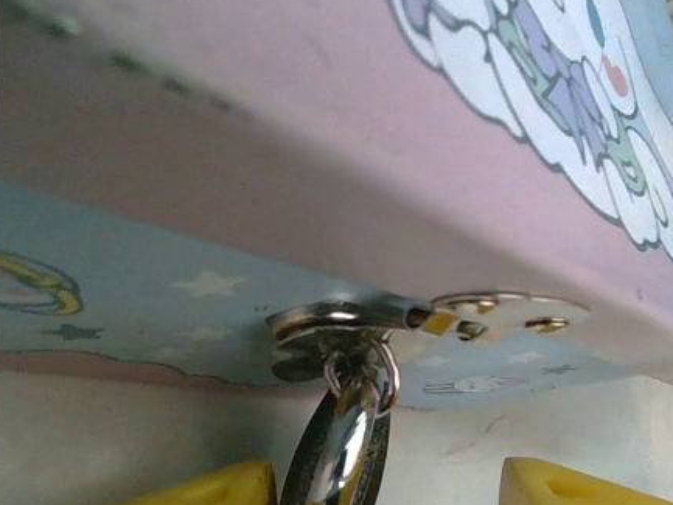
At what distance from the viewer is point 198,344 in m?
0.081

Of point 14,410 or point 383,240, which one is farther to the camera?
point 14,410

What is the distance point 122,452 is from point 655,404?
0.276 meters

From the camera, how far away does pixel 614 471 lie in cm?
23.0

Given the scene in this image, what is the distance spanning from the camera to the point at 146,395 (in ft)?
0.331

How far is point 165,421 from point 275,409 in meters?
0.024

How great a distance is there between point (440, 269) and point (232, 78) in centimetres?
3.0

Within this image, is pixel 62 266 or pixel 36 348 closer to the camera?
pixel 62 266

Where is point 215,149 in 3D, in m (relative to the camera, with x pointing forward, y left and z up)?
(0.042, 0.008, 0.007)

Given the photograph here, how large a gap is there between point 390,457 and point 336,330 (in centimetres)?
7.8

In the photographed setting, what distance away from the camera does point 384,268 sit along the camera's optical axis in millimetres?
60

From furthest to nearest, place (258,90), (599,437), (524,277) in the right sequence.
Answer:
1. (599,437)
2. (524,277)
3. (258,90)

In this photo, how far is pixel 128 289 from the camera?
0.063 metres

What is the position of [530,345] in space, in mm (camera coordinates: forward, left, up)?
(89, -29, -14)

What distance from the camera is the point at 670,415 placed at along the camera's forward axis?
305 mm

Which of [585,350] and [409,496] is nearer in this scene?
[585,350]

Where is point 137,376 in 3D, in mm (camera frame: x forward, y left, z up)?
(95, 30, -19)

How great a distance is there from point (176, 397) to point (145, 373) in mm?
12

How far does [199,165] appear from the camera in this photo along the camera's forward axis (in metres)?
0.043

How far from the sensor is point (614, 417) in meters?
0.246

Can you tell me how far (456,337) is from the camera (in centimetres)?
8.0

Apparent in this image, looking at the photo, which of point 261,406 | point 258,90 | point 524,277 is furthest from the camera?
point 261,406
